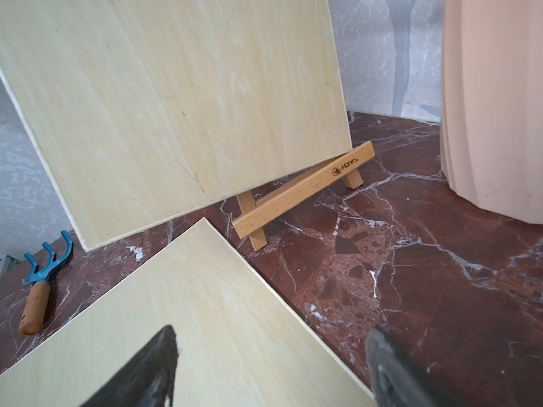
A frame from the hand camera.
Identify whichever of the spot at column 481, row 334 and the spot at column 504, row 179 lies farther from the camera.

the spot at column 504, row 179

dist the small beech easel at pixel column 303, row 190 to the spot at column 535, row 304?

20.7 cm

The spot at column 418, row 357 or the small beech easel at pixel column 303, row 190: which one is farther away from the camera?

the small beech easel at pixel column 303, row 190

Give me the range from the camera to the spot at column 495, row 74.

16.4 cm

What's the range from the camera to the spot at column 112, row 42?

18.6 cm

